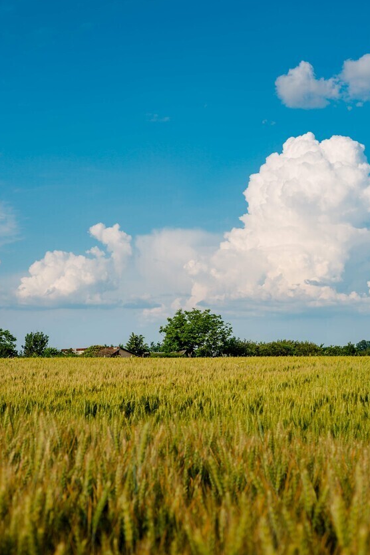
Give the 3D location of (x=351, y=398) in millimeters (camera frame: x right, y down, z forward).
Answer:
(1698, 1254, 4334)

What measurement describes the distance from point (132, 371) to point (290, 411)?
197 inches

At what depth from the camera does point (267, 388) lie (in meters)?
4.98

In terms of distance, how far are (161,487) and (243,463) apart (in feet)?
1.15

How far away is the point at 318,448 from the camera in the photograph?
1.83 metres

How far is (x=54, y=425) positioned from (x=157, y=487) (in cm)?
69

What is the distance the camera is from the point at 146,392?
4660 mm

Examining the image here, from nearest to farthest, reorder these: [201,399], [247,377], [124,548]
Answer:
[124,548], [201,399], [247,377]

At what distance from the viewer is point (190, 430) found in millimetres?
2105

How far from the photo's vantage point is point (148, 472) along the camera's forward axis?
1.43m

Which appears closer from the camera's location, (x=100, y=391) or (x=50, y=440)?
(x=50, y=440)

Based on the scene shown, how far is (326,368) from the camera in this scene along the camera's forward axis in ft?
30.4

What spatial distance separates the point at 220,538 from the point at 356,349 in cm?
3984

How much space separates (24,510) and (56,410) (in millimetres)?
2803

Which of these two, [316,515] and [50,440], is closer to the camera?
[316,515]

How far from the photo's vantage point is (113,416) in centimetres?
331

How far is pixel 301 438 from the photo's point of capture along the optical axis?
242cm

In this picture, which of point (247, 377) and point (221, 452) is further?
point (247, 377)

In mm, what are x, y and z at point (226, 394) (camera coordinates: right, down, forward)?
(422, 1204, 4315)

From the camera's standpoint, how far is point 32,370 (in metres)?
8.84

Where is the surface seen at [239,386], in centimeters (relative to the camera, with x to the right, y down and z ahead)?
(70, 140, 543)

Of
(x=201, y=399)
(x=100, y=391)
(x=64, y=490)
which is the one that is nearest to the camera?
(x=64, y=490)

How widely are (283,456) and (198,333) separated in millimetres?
44413
